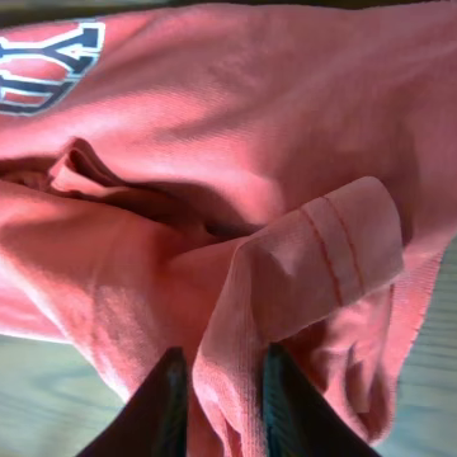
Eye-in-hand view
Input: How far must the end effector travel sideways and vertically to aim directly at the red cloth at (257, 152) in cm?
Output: right 1.1, then up 3.5
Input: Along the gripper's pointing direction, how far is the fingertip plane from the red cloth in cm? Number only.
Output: 7.0
